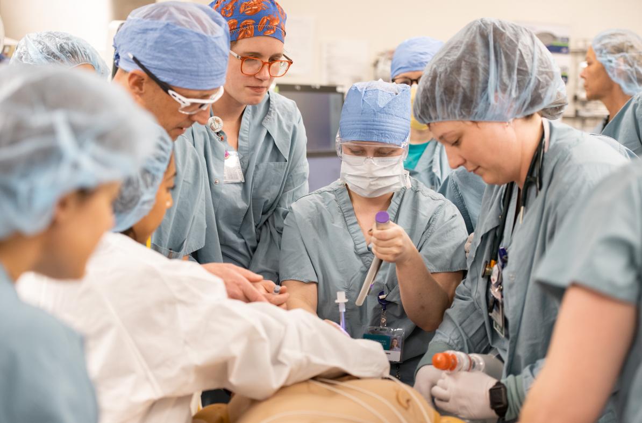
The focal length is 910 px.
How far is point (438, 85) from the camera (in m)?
1.514
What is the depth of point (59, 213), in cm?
109.7
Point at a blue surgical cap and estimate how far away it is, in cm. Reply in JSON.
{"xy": [490, 77], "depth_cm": 148.1}
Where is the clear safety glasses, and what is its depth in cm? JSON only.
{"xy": [179, 98], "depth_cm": 163.9}
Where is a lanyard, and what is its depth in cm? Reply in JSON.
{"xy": [499, 237], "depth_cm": 164.9}
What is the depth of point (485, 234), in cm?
169.0
